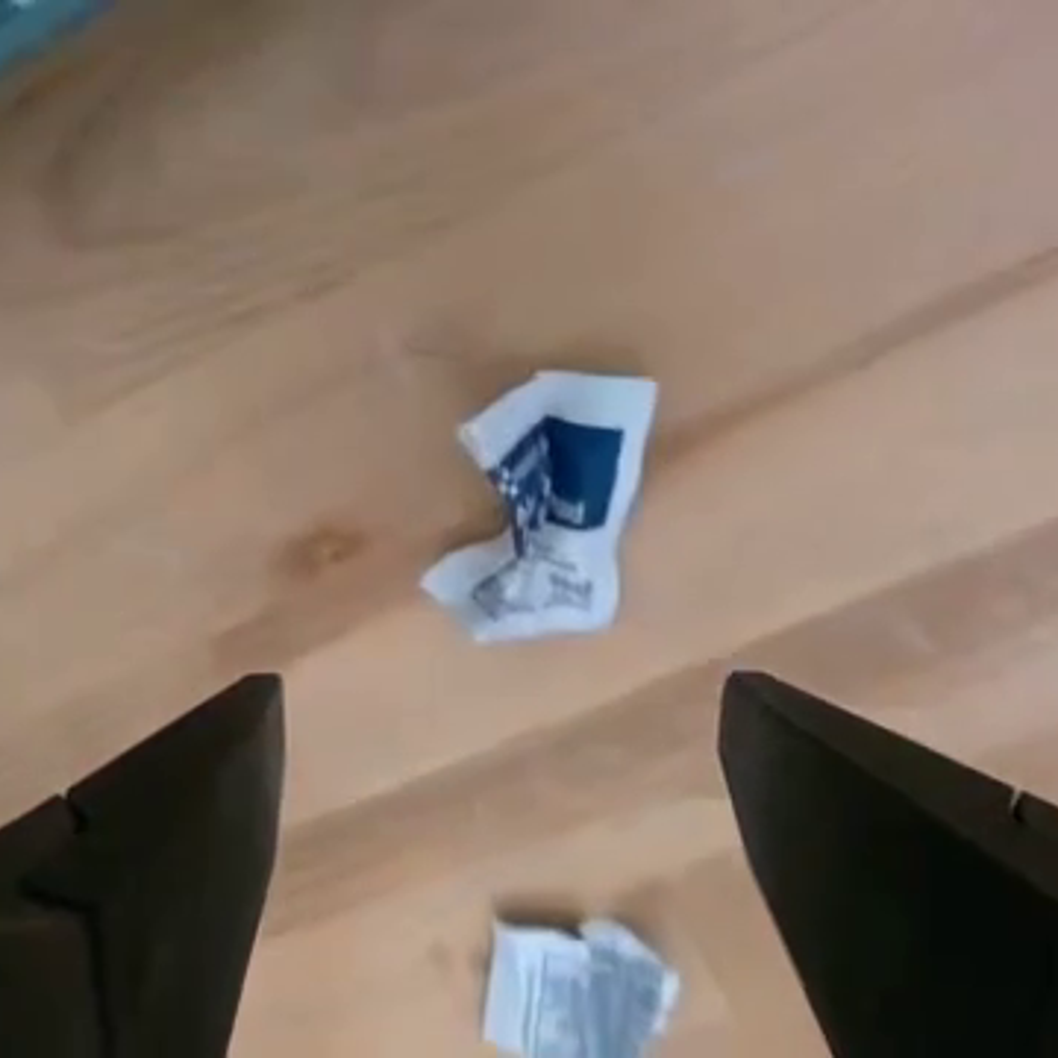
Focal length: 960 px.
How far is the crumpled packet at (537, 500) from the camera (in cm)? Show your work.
Physical size ≈ 5.0 cm
Opposite edges: (511, 639), (562, 370)
Size in the image = √((562 − 511)² + (639 − 370)²) = 274 px
Distance from the camera = focal length × physical size / size in the image = 960 × 5.0 / 274 = 17.5 cm
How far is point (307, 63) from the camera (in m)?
0.139
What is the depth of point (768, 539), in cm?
16.8
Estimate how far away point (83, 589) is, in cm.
17.8
